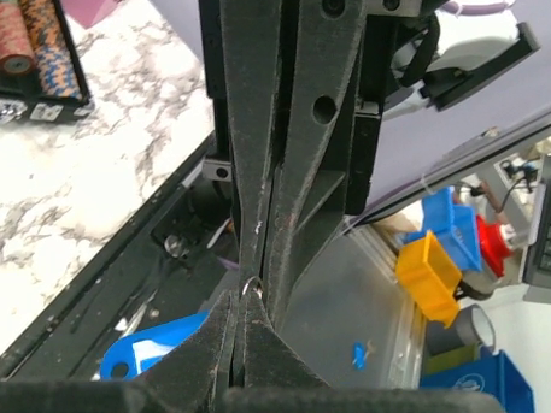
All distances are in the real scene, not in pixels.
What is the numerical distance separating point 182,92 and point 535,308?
2.814 m

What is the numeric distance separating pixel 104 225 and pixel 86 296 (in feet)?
0.302

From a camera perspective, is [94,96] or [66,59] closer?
[66,59]

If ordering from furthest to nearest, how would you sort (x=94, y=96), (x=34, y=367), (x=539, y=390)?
1. (x=539, y=390)
2. (x=94, y=96)
3. (x=34, y=367)

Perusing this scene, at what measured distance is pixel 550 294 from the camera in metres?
0.666

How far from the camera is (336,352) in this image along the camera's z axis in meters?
0.760

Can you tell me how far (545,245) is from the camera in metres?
0.616

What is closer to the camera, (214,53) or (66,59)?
(214,53)

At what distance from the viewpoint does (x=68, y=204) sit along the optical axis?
0.522 meters

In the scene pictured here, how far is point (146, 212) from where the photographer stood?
0.600 meters

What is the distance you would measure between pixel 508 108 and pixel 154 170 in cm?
55.0

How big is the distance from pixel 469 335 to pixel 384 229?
6.376ft

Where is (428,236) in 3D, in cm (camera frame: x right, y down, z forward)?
(33.7, 6.8, 104.7)

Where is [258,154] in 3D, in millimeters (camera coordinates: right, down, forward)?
(-6, -18, 165)

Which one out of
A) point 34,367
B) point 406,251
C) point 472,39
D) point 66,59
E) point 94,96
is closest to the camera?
point 472,39

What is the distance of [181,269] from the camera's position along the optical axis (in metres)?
0.599

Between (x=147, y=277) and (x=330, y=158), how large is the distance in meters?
0.415

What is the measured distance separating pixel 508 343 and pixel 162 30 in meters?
2.742

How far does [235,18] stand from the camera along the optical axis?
163mm

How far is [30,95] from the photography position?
0.499 metres

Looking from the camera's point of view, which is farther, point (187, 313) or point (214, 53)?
point (187, 313)

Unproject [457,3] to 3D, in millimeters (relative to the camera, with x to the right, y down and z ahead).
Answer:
(143, -159, 386)

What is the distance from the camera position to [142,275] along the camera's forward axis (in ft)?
1.819
